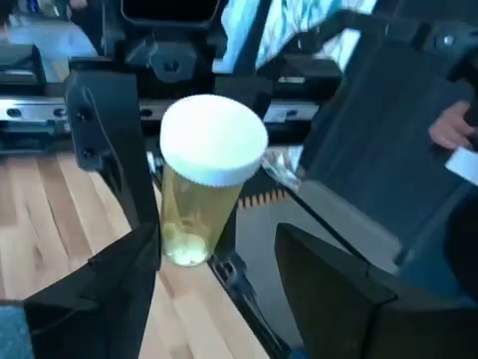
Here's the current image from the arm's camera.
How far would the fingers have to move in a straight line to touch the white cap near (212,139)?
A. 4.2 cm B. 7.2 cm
A.
